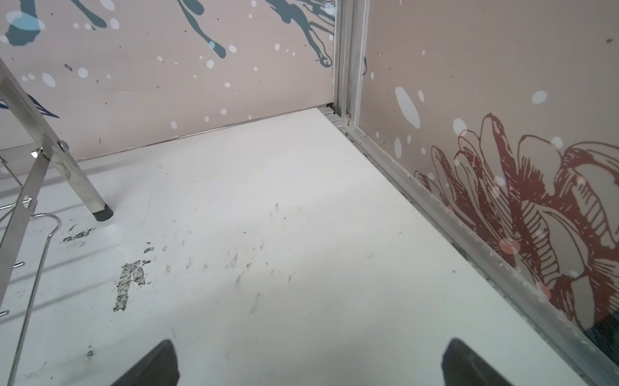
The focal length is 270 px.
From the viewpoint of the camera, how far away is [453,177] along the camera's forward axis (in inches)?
13.05

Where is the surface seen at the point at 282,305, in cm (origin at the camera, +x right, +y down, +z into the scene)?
(-2.2, 8.6, 21.8)

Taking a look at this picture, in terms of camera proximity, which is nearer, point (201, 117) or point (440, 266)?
point (440, 266)

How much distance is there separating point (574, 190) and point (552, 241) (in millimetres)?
52

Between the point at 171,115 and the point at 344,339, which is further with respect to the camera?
the point at 171,115

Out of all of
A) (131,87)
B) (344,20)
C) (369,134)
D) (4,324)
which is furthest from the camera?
(369,134)

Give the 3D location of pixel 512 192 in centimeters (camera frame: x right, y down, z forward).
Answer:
(20.2, -0.1, 26.7)

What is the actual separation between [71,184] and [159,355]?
0.836 feet

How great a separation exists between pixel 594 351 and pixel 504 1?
29.0 cm

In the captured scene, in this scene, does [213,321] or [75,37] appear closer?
[213,321]

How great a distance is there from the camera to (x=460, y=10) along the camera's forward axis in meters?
0.266

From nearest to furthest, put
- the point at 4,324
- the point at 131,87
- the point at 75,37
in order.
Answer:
the point at 4,324 < the point at 75,37 < the point at 131,87

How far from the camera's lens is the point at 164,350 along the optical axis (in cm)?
8.6

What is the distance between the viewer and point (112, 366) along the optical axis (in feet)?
0.622

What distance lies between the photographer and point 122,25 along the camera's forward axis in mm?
346

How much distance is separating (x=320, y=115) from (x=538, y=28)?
11.25 inches

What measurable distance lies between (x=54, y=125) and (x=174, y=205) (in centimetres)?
22.9

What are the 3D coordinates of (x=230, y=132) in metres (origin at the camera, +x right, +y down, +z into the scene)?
(-0.121, -0.086, 0.416)

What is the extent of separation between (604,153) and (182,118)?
1.590ft

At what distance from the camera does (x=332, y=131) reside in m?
0.410

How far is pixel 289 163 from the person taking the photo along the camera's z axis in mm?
356

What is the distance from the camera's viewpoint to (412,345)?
195 millimetres

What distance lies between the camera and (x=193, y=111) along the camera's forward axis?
431mm
